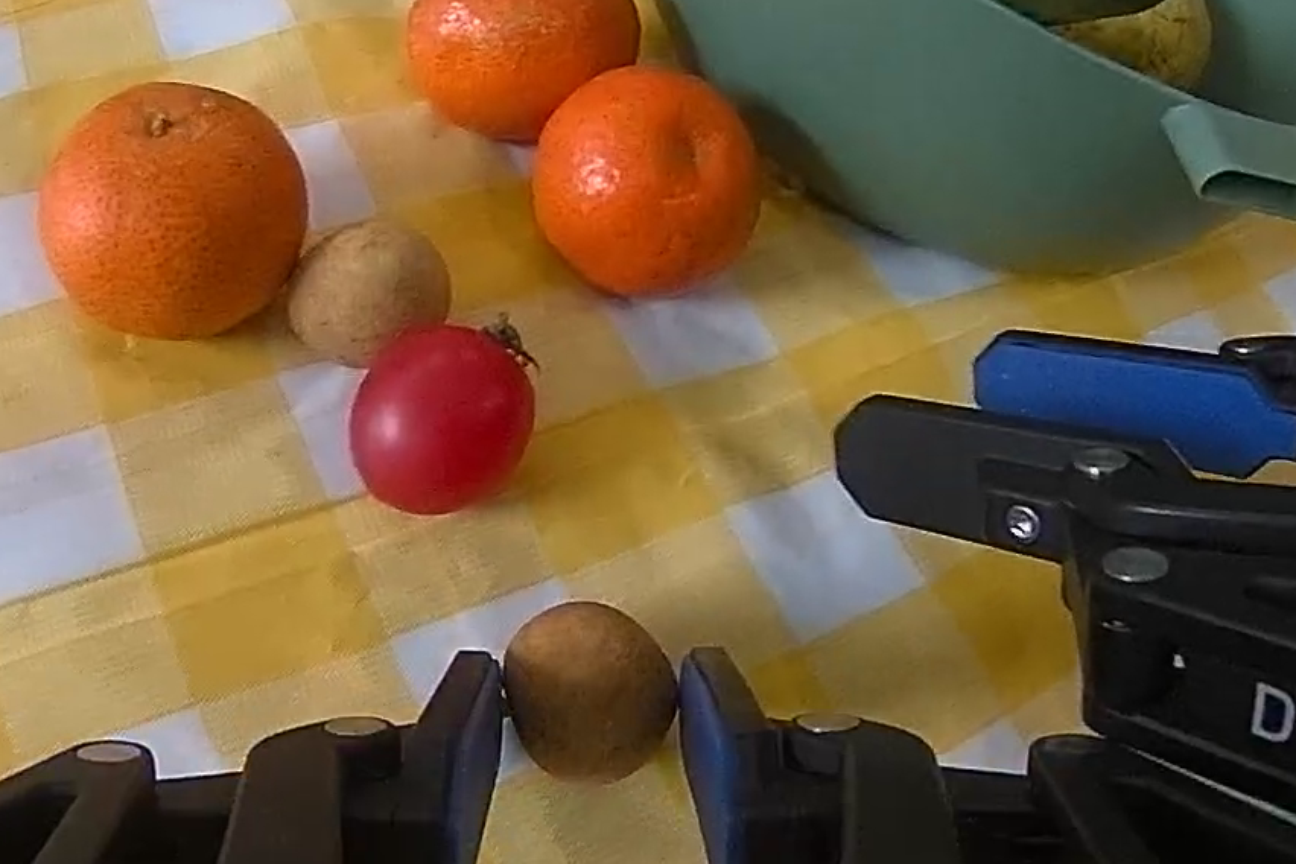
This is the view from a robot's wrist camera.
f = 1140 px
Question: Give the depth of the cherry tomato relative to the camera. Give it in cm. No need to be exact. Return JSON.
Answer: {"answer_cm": 18}

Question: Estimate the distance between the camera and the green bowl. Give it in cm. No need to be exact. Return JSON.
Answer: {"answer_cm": 19}

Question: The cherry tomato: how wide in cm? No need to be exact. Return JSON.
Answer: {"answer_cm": 3}

